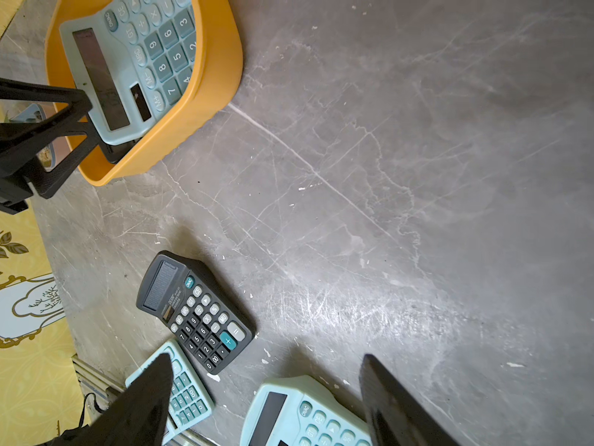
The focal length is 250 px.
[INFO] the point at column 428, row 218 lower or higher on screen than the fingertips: higher
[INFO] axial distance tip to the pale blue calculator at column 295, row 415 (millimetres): 84
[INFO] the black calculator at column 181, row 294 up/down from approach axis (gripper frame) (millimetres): down: 131
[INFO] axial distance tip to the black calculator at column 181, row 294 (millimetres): 186
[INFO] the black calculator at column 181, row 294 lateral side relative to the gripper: left
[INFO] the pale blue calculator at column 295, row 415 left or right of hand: right
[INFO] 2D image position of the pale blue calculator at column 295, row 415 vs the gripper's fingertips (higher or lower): lower
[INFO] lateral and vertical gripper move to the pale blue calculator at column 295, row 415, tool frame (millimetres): right: 33 / down: 188
